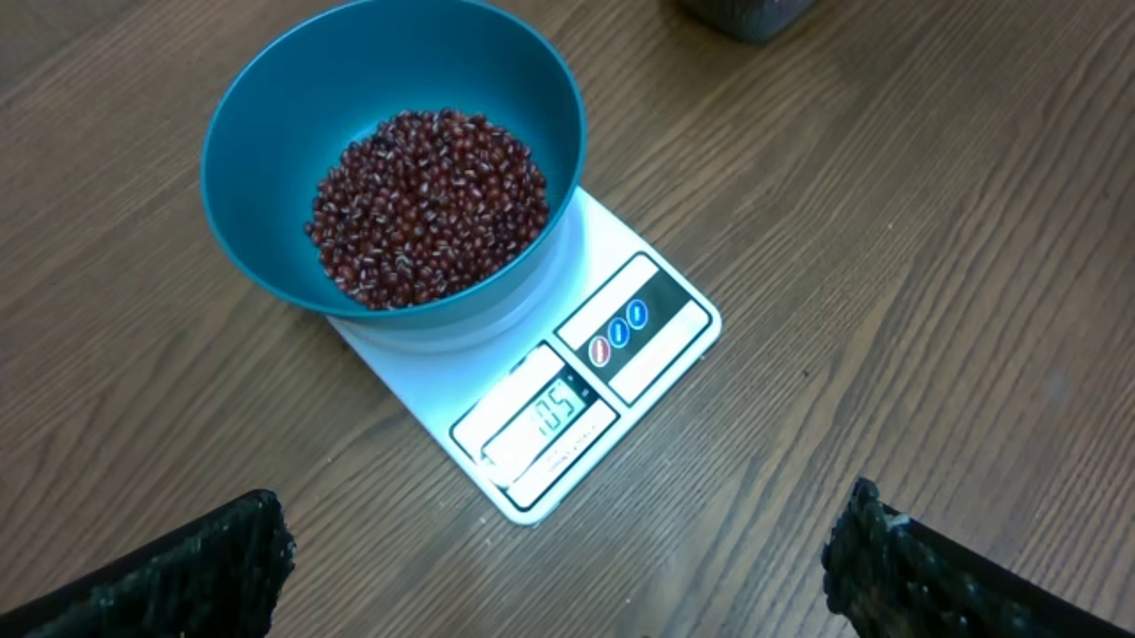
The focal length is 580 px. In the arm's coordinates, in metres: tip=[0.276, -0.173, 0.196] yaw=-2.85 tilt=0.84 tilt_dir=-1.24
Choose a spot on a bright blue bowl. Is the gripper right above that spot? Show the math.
Bright blue bowl: pixel (387, 55)
Spot straight below the gripper: (581, 544)
Gap right in the image ~ -0.100 m
Gap up in the image ~ 0.233 m
Image right, in the arm's axes = (cos(yaw), sin(yaw)) = (cos(-2.85), sin(-2.85)) = (-0.958, -0.287)
Image up, in the arm's axes = (-sin(yaw), cos(yaw)) = (0.287, -0.958)
Move = gap right * image right + gap up * image up = -0.100 * (-0.958, -0.287) + 0.233 * (0.287, -0.958) = (0.163, -0.195) m
Target = tip + move = (0.276, -0.173) + (0.163, -0.195) = (0.439, -0.368) m
Distance to move = sqrt(0.163**2 + (-0.195)**2) = 0.254 m
Lined up (within 0.02 m)? 0.254 >= 0.02, so no
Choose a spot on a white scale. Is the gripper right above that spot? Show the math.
White scale: pixel (529, 381)
Spot straight below the gripper: (581, 544)
Gap right in the image ~ -0.027 m
Gap up in the image ~ 0.076 m
Image right, in the arm's axes = (cos(yaw), sin(yaw)) = (cos(-2.85), sin(-2.85)) = (-0.958, -0.287)
Image up, in the arm's axes = (-sin(yaw), cos(yaw)) = (0.287, -0.958)
Move = gap right * image right + gap up * image up = -0.027 * (-0.958, -0.287) + 0.076 * (0.287, -0.958) = (0.048, -0.065) m
Target = tip + move = (0.276, -0.173) + (0.048, -0.065) = (0.324, -0.238) m
Distance to move = sqrt(0.048**2 + (-0.065)**2) = 0.081 m
Lined up (within 0.02 m)? 0.081 >= 0.02, so no
